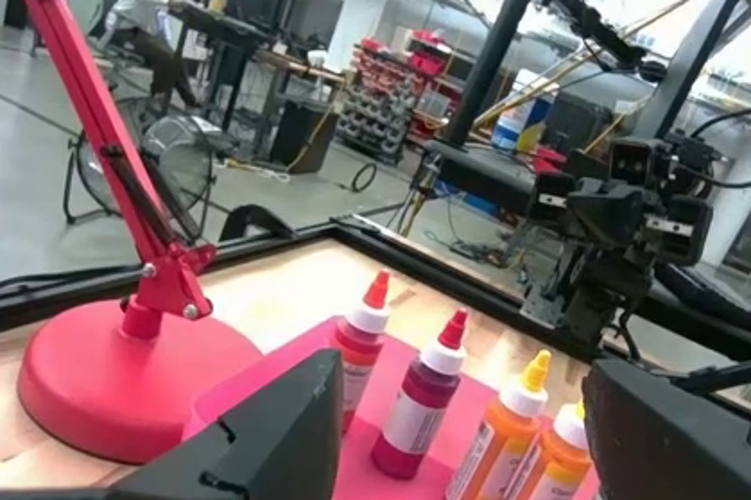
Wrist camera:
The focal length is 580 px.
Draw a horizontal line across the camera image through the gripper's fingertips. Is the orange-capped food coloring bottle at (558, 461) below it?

yes

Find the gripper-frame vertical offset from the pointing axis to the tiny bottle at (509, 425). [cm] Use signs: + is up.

-15.6

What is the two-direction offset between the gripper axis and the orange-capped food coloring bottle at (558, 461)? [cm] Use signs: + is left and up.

(-7.5, -17.1)

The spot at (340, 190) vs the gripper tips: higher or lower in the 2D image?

higher

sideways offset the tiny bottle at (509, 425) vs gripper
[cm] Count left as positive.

-4.7

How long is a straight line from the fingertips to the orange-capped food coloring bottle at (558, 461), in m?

0.271

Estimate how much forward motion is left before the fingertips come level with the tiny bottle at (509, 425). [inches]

8.4

